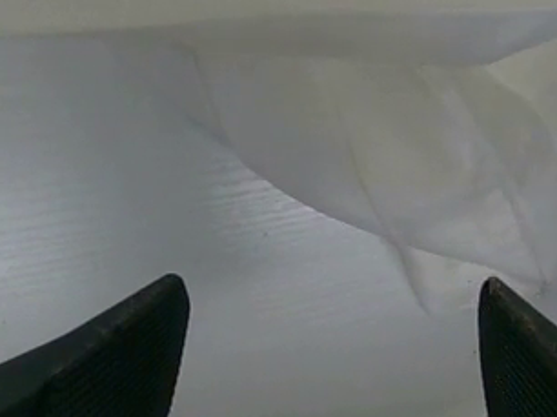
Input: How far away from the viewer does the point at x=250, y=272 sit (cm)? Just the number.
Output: 28.5
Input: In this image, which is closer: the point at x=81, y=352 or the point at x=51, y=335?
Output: point at x=81, y=352
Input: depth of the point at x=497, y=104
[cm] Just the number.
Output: 30.2
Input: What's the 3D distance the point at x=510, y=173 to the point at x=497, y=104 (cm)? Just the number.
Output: 3.5
